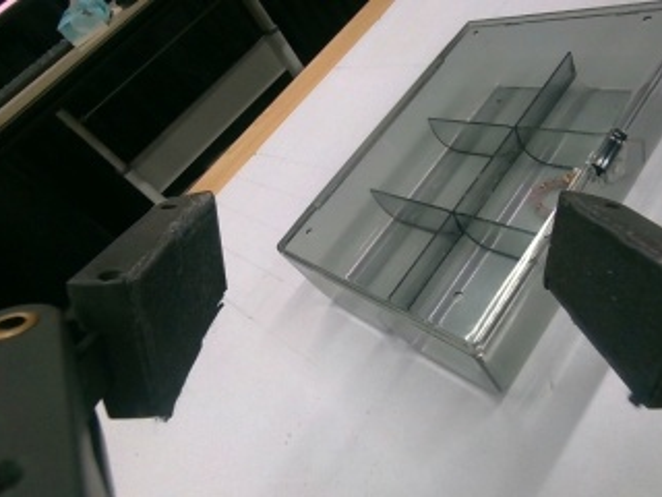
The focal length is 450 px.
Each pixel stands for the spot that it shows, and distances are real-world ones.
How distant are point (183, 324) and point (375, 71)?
0.362m

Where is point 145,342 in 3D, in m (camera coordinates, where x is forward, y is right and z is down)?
(0.076, -0.030, 0.015)

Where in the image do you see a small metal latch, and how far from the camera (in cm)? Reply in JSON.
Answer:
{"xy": [607, 154], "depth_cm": 15.8}

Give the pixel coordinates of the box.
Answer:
(501, 133)

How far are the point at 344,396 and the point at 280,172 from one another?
0.216 meters

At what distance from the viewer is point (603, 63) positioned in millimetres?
227

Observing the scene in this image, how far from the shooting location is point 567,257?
3.77 inches

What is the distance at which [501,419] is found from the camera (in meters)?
0.169

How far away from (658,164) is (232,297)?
25.3cm

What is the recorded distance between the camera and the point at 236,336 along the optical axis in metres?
0.279

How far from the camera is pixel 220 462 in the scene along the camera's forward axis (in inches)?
9.01

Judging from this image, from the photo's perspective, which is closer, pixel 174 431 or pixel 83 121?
pixel 174 431

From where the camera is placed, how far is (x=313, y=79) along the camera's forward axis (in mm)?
506

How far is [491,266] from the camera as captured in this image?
0.210m

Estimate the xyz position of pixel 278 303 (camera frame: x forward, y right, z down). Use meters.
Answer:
(0.278, -0.032, 0.034)

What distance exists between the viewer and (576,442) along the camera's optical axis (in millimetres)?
151

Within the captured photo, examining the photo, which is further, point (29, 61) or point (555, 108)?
point (29, 61)

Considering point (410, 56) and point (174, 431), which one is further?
point (410, 56)

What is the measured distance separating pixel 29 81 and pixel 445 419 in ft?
4.544
